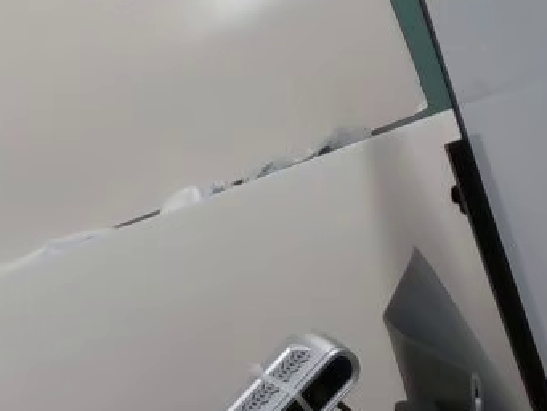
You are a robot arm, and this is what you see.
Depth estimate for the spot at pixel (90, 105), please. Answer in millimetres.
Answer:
1250 millimetres
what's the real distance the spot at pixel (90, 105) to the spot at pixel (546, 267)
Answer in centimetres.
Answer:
67.1 centimetres
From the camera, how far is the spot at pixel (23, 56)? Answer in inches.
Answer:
49.7 inches
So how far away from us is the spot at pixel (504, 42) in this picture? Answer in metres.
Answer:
0.695 metres
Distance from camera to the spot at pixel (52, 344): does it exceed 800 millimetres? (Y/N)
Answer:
Y
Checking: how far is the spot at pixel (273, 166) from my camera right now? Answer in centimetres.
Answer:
112.8 centimetres
